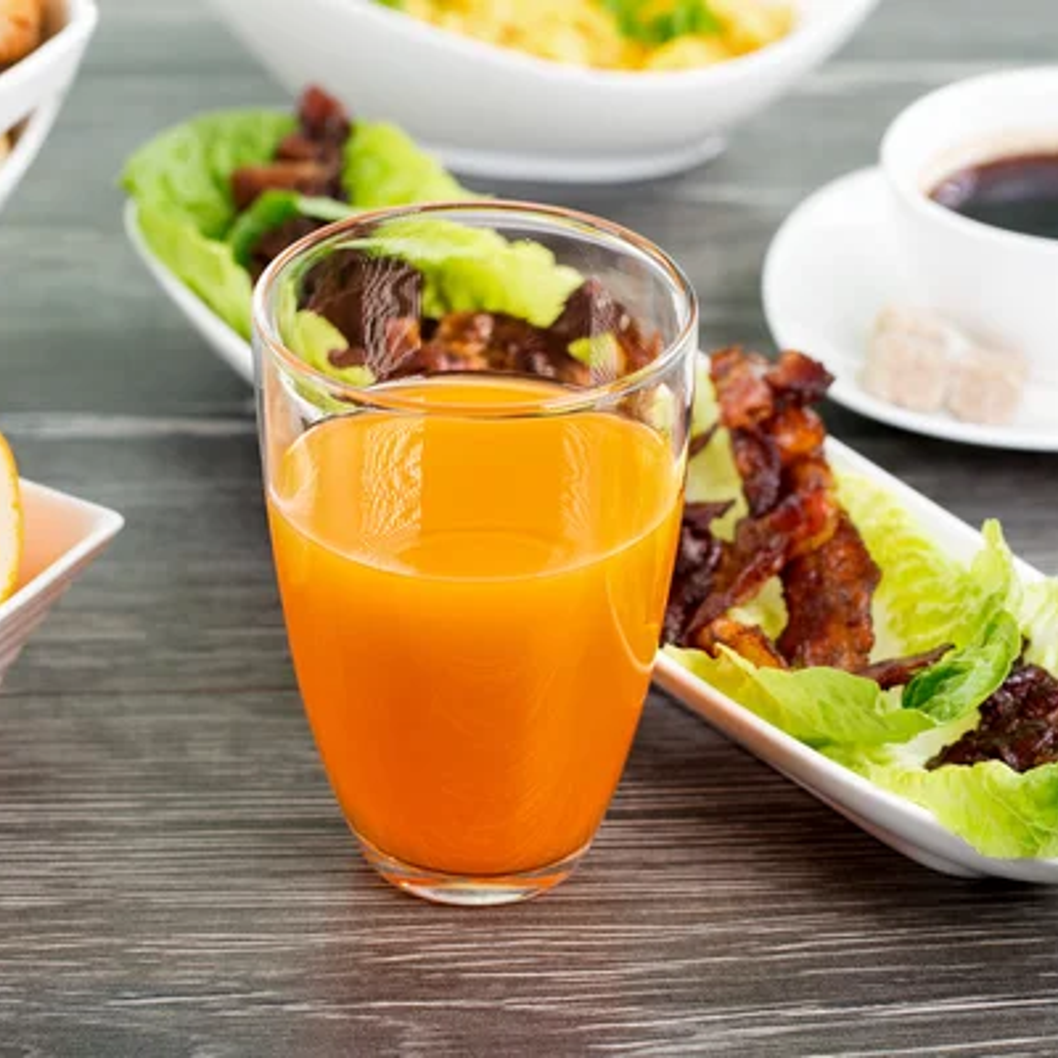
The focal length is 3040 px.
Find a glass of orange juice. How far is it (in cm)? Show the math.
Location: (472, 525)
Edge pixels: (472, 900), (477, 207)
Size in pixels = √((477 - 472)² + (900 - 207)²) = 693 px
Physical size ≈ 10.5 cm
Depth = focal length × physical size / size in pixels = 3040 × 10.5 / 693 = 46.1 cm
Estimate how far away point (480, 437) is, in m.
0.444
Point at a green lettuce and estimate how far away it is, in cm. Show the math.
Location: (366, 181)
Edge pixels: (122, 175), (577, 276)
Size in pixels = √((577 - 122)² + (276 - 175)²) = 466 px
Physical size ≈ 9.3 cm
Depth = focal length × physical size / size in pixels = 3040 × 9.3 / 466 = 60.7 cm
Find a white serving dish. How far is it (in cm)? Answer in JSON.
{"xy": [744, 720], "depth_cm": 48.4}
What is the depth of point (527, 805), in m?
0.470
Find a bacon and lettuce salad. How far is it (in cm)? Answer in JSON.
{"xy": [990, 651], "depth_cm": 48.2}
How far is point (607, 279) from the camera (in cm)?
47.7
